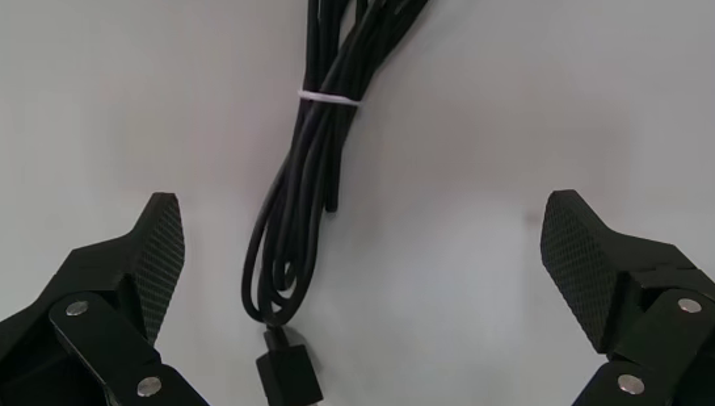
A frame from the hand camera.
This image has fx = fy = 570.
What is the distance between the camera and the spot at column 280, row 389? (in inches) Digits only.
7.8
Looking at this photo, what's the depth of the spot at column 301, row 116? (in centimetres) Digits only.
18.3
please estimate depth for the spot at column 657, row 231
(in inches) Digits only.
7.6
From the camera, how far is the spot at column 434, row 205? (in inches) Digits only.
7.8
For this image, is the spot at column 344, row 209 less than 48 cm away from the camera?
Yes
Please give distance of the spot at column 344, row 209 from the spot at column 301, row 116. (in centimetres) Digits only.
3.8
